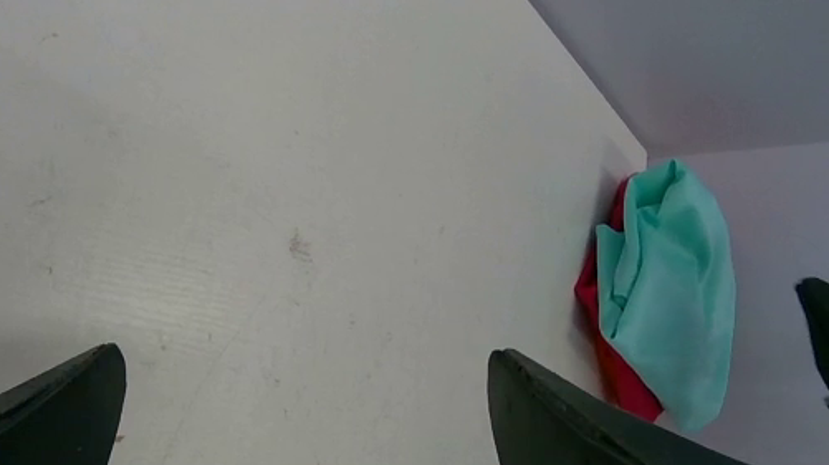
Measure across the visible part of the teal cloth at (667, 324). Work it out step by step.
Actual span ≈ 26.1 cm
Edges: (661, 166), (672, 416)
Span in pixels = sqrt((672 - 661)^2 + (416 - 166)^2) = 250 px
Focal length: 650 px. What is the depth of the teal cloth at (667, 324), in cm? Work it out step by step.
Distance = focal length * actual span / span in pixels = 650 * 26.1 / 250 = 67.9 cm
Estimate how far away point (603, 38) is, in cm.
57.5
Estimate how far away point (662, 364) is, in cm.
63.0
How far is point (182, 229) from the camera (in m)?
0.272
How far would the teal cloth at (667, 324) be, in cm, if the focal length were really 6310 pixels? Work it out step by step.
Distance = focal length * actual span / span in pixels = 6310 * 26.1 / 250 = 658.8 cm
